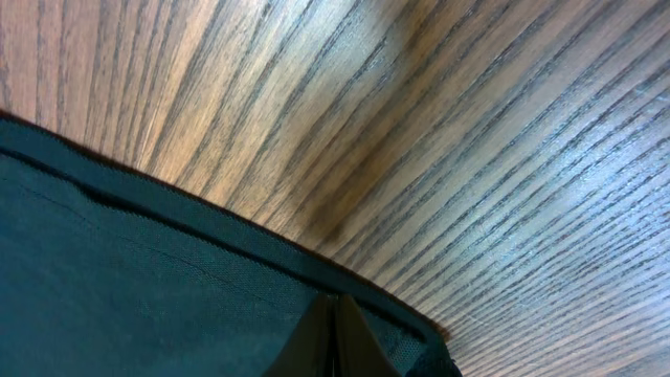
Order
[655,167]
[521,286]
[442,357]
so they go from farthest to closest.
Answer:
[442,357]
[521,286]
[655,167]

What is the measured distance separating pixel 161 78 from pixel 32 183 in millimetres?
75

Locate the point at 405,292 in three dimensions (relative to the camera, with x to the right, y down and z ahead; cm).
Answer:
(2.5, 3.5, 11.4)

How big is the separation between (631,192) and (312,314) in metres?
0.082

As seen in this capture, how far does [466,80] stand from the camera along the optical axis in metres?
0.077

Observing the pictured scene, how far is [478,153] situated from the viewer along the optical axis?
0.085 m

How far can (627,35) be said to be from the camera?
0.219ft

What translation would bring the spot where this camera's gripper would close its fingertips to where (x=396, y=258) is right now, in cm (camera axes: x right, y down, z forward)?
(2.0, -1.2, 1.3)

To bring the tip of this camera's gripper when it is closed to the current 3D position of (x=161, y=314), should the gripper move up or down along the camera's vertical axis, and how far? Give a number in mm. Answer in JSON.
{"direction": "down", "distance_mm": 20}

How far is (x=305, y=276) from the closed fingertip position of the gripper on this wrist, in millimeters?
25

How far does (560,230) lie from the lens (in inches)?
3.56

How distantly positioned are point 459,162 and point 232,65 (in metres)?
0.064

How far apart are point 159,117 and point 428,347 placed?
0.118 m

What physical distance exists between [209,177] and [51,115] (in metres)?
0.057

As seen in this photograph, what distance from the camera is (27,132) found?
0.114 metres

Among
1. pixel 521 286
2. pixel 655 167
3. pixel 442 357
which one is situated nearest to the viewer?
pixel 655 167

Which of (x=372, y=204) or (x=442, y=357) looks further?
(x=442, y=357)

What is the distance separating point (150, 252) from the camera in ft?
0.419

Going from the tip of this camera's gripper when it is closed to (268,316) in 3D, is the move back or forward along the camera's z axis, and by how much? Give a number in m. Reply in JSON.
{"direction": "forward", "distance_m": 0.036}

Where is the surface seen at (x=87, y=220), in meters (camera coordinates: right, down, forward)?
(-0.092, 0.012, 0.126)

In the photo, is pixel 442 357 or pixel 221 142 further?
pixel 442 357

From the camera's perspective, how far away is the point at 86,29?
9.2 centimetres

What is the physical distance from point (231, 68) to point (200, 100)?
14 mm

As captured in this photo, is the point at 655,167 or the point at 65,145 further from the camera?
the point at 65,145

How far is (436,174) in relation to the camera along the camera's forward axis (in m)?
0.090

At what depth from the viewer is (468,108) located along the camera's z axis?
80 millimetres

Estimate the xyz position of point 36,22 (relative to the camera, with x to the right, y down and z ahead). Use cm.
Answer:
(-8.3, -4.6, 9.5)
